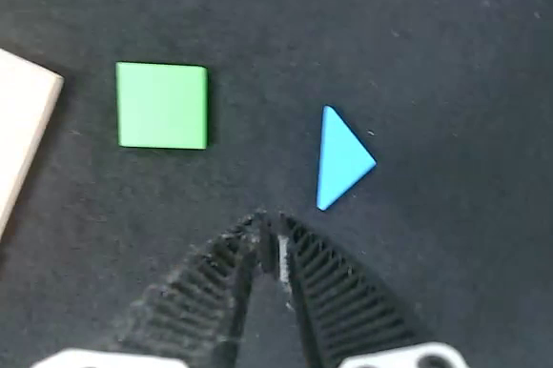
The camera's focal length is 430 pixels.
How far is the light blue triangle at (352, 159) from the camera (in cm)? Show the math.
Physical span ~ 2.7 cm
Edges: (319, 157), (375, 161)
Span in the image = sqrt((375 - 319)**2 + (161 - 157)**2) = 56 px
Depth = focal length * physical span / span in the image = 430 * 2.7 / 56 = 20.7 cm
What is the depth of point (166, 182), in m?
0.202
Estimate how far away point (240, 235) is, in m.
0.117
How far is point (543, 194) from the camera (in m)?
0.232
